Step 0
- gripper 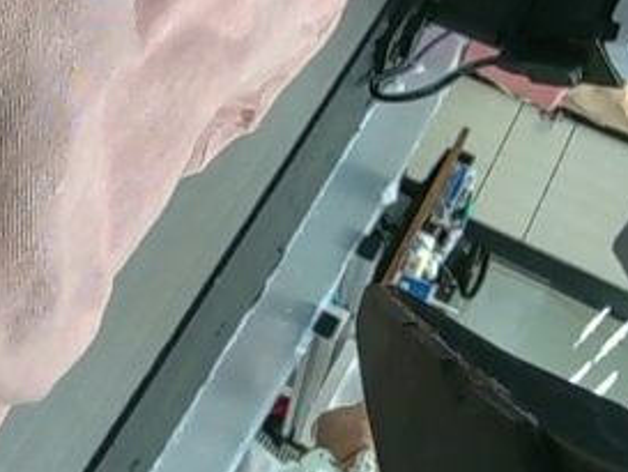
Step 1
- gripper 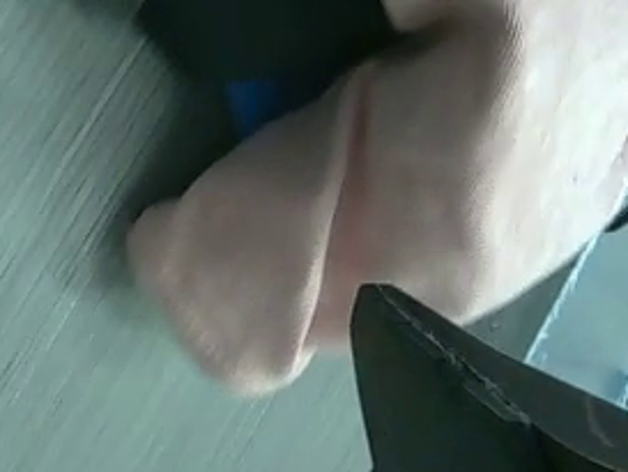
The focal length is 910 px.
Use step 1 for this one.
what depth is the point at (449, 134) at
7.2 in.
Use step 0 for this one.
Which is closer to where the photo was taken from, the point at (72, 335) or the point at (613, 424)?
The point at (613, 424).
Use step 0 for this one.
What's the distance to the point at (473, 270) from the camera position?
171.7 in.
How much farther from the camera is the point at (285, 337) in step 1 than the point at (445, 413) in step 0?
4.0 in.
